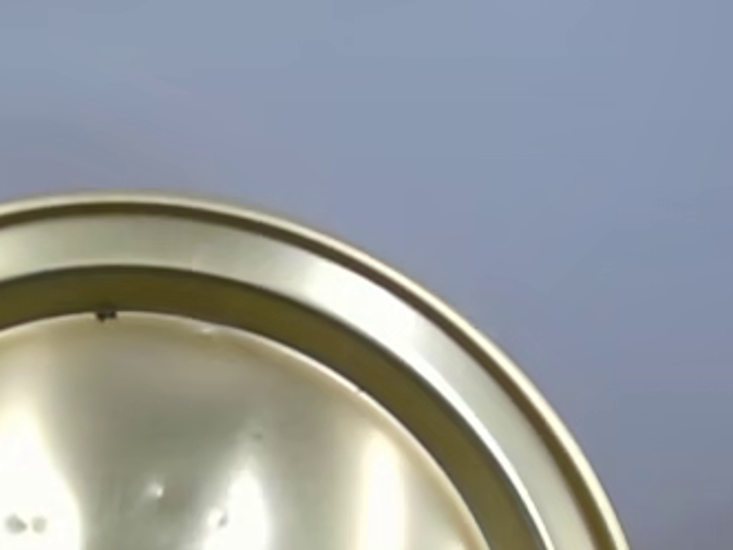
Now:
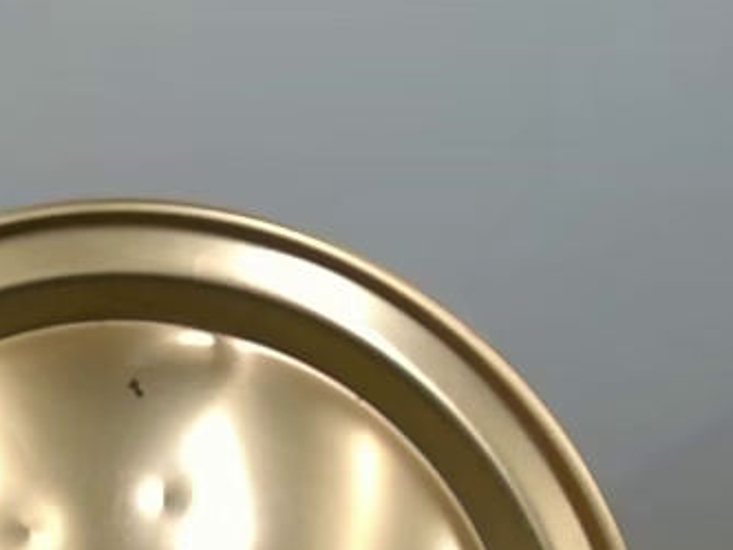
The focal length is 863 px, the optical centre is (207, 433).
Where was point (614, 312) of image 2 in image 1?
out of view
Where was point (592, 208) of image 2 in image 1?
out of view
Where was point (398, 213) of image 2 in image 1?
out of view
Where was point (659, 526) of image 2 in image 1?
out of view
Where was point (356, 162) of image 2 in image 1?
out of view
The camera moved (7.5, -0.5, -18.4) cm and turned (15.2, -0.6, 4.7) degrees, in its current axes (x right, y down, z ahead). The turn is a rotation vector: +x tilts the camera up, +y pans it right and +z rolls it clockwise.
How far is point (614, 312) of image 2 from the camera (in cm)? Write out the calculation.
In image 1: out of view, so can't triangulate
Depth by eye ≈ 43.8 cm
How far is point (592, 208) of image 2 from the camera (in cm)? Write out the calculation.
In image 1: out of view, so can't triangulate
Depth by eye ≈ 40.9 cm
